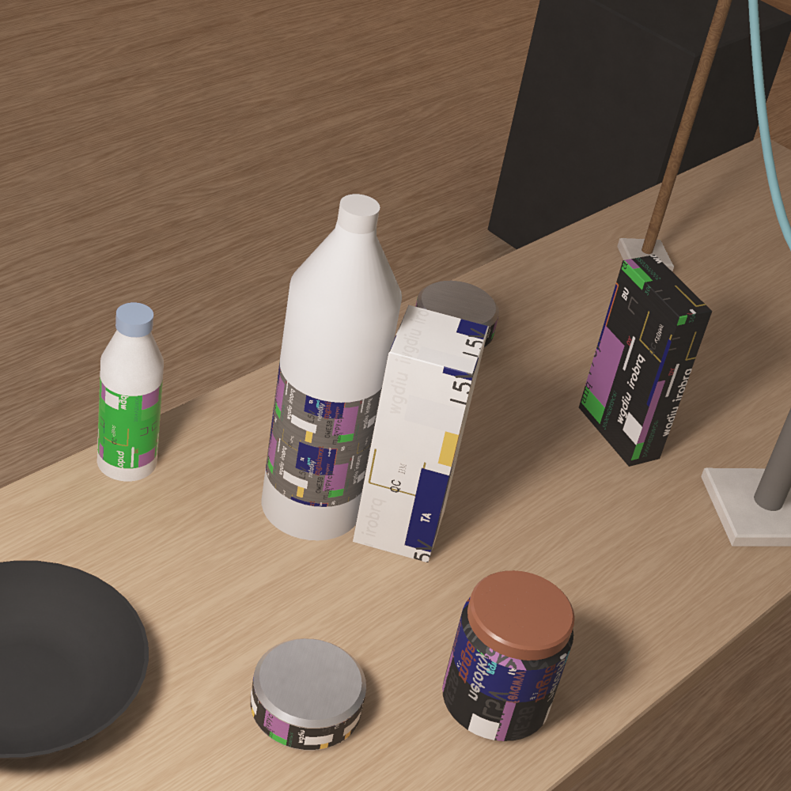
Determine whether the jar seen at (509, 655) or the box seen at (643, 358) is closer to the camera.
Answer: jar
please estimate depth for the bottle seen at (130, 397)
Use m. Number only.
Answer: 1.24
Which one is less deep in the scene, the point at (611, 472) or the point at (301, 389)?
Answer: point at (301, 389)
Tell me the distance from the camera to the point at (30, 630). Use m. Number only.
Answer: 1.15
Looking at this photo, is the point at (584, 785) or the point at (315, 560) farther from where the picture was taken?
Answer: point at (584, 785)
